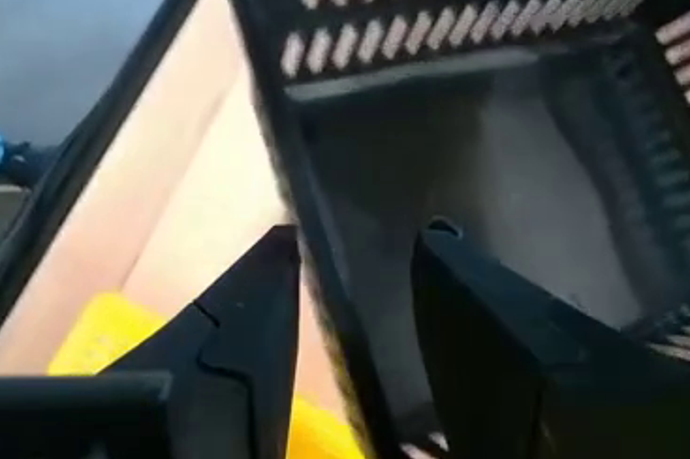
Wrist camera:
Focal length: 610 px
how much to move the arm left or right and up or down so it lines up with the yellow basket at pixel (320, 450)
(in inches) Answer: left 0.0, down 7.3
